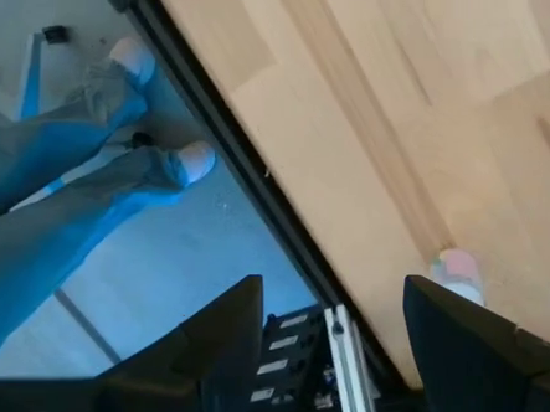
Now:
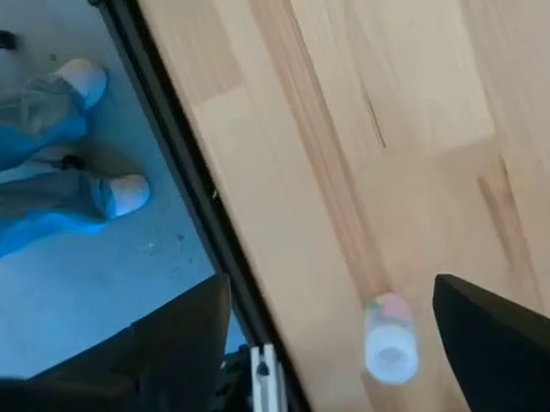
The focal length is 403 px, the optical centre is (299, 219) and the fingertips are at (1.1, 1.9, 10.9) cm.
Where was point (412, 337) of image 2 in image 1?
[478, 293]
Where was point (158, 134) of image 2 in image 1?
[202, 122]
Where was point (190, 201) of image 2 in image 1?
[243, 181]
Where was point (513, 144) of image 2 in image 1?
out of view
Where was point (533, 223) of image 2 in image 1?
out of view
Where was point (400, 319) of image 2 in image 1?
[464, 275]
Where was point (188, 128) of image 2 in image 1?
[230, 114]
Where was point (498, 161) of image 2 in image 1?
out of view
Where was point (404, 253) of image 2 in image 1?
[463, 207]
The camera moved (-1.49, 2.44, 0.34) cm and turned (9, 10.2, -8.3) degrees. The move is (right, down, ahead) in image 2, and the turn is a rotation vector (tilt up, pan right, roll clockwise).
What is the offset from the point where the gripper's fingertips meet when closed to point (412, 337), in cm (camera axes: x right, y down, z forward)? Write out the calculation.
In image 1: (478, 293)
Lens distortion: small
Corrected for the turn = (478, 293) rotated by (-9, -10.2, 8.3) degrees = (387, 375)
Disparity in y = 375 - 337 = 38 px
Pixels from centre = 375 - 219 = 156 px
Depth = (focal length * move down - pixels from centre * move ahead) / disparity = (403 * 2.44 - 156 * 0.34) / 38 = (983.32 - 53.04) / 38 = 930.28 / 38 = 24.5 cm
Right of the camera = (x - centre x) * depth / focal length = (412 - 299) * 24.5 / 403 = 6.9 cm
Down from the camera = (y - centre y) * depth / focal length = (337 - 219) * 24.5 / 403 = 7.2 cm
Offset = (right, down, depth) - fingertips = (6.9, 7.2, 24.5) - (1.1, 1.9, 10.9) = (5.8, 5.3, 13.6) cm
Between the fingers? no
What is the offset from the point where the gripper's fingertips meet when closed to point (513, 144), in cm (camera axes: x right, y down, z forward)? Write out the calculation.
In image 1: out of view, so can't triangulate
Depth ~ 25.1 cm
Right of the camera ~ 13.5 cm
Down from the camera ~ -4.7 cm
Offset = (right, down, depth) - fingertips = (13.5, -4.7, 25.1) - (1.1, 1.9, 10.9) = (12.4, -6.6, 14.2) cm
Between the fingers? no
